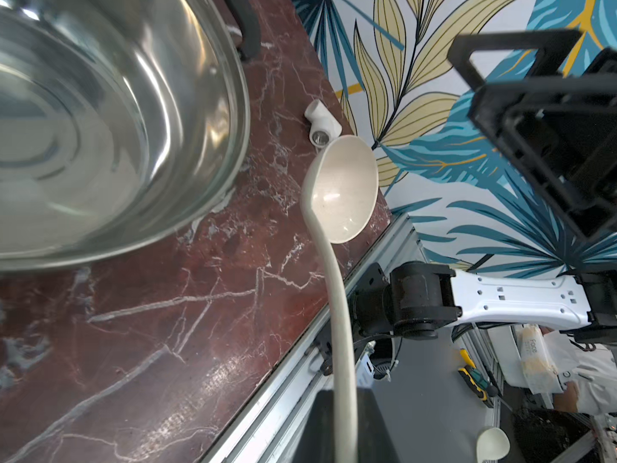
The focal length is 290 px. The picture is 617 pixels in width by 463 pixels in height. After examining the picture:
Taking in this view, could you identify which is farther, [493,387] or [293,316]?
[493,387]

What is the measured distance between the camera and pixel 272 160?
1.368ft

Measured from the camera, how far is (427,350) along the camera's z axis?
55.3 centimetres

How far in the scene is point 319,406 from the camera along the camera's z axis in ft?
0.27

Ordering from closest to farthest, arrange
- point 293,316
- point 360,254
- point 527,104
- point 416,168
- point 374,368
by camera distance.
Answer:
point 527,104, point 293,316, point 374,368, point 360,254, point 416,168

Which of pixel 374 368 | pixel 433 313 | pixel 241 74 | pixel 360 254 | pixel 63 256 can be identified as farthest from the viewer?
pixel 360 254

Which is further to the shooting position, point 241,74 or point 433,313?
point 433,313

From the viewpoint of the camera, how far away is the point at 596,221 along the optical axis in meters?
0.11

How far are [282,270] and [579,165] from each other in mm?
309

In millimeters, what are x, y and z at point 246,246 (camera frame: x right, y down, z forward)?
(-71, 17, 348)

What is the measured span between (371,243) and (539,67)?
0.38m

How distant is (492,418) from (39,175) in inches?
37.18

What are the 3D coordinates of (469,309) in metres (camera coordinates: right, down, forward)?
(0.199, 0.090, 0.329)

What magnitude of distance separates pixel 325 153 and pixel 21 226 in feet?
0.72

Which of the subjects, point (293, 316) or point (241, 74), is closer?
point (241, 74)

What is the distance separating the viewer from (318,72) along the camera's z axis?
570mm

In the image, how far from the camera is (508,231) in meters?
0.56

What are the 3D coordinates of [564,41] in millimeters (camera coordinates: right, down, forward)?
(162, -113, 164)

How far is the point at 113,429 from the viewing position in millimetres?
227

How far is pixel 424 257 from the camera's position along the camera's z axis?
676mm

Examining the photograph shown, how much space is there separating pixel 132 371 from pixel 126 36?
261 mm

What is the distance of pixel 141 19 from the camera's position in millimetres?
260

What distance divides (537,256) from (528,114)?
59.1 centimetres
